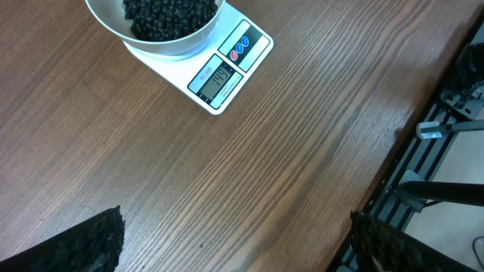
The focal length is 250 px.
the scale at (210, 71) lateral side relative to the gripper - Left.
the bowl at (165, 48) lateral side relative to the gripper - Left.
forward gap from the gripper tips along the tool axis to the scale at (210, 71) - 29 centimetres.
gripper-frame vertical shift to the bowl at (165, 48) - Up: 4 centimetres.
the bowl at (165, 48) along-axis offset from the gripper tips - 23 centimetres.
